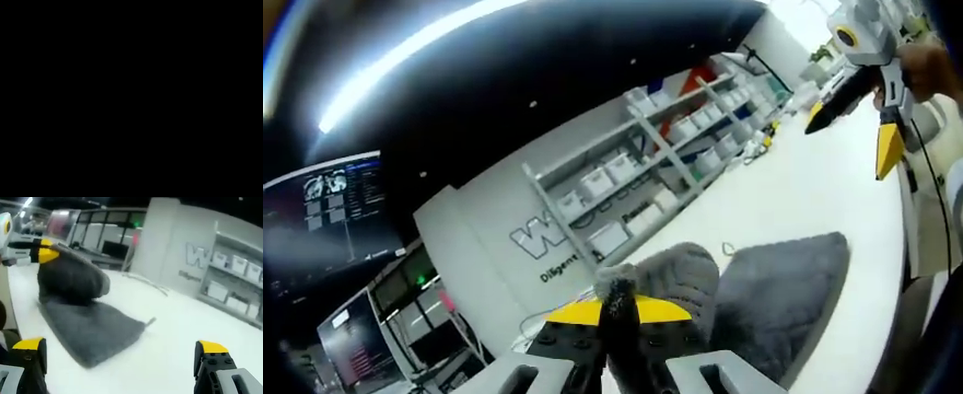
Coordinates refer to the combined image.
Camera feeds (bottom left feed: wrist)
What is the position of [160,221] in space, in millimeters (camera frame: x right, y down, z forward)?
(694, -1628, 2575)

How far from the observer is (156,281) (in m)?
2.832

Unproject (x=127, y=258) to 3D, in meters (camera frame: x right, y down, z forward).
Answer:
(-0.077, -0.841, 2.943)

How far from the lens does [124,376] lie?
0.630 feet

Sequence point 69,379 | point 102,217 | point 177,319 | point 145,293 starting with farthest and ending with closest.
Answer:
point 102,217, point 145,293, point 177,319, point 69,379

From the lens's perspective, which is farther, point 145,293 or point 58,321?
point 145,293

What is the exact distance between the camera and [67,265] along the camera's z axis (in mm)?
271

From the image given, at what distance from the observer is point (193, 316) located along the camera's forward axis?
61.7cm

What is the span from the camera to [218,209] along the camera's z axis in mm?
2017

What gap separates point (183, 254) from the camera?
2.621 metres

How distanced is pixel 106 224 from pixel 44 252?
445.0 centimetres

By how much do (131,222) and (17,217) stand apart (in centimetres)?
466.8

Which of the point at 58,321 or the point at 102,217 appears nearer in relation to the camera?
the point at 58,321

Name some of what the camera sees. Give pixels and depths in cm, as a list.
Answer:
- counter (184,338): 37.7 cm

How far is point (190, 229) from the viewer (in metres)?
2.455

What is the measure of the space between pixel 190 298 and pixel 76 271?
0.982 metres

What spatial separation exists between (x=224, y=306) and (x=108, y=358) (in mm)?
2395

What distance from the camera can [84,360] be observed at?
19.5cm
